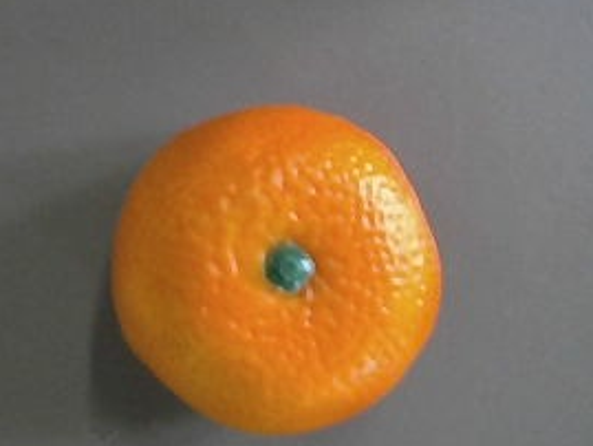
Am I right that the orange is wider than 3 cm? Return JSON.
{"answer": true}
